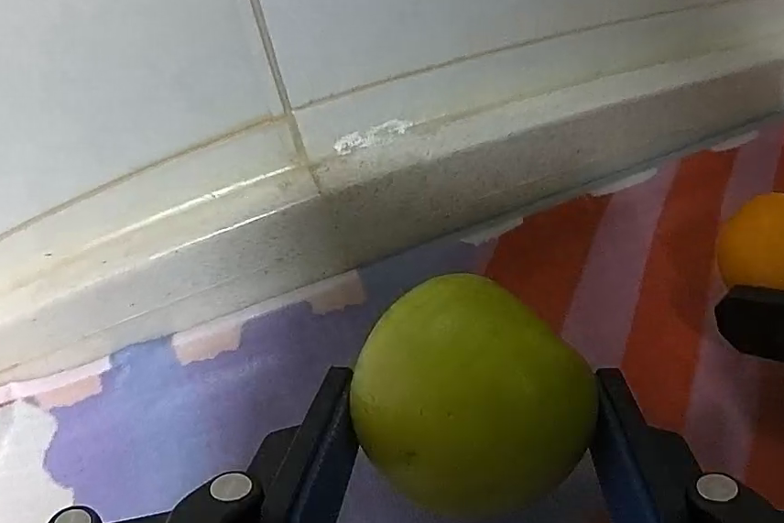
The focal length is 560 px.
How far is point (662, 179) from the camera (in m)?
0.19
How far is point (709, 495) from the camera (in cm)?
7.1
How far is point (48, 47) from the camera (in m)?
0.10
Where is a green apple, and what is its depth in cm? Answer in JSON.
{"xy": [471, 402], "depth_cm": 9.2}
